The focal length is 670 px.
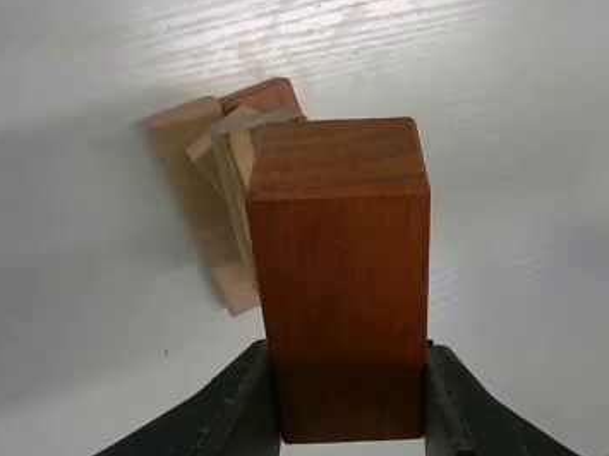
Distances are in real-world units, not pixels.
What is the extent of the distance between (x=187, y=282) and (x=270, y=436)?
0.184 m

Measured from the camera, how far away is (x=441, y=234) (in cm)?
32.9

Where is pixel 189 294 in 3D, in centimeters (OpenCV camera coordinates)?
(-5.0, 2.9, 30.3)

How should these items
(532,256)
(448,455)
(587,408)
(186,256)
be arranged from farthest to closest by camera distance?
(587,408) → (532,256) → (186,256) → (448,455)

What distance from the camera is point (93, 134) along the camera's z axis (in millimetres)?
278

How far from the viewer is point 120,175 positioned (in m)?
0.284

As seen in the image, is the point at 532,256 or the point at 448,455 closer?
the point at 448,455

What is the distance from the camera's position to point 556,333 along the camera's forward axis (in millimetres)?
363

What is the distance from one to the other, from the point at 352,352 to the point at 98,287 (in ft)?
0.624

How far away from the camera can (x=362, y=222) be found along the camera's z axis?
11.4cm

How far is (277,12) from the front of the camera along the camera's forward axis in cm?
28.5

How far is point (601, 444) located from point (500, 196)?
185 mm

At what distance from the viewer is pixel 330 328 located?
0.125 metres

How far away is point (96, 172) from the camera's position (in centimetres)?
28.1

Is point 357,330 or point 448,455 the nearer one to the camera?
point 448,455

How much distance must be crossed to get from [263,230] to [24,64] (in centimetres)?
18.9

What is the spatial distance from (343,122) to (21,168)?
0.182 metres

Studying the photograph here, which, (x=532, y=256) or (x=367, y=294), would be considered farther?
(x=532, y=256)

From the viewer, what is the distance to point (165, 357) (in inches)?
12.10

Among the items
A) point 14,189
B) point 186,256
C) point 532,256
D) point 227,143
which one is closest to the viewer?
point 227,143

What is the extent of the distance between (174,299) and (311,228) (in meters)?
0.198

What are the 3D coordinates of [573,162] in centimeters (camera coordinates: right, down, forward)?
(14.0, -3.5, 33.9)

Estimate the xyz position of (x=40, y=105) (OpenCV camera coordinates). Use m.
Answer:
(-0.099, -0.046, 0.271)
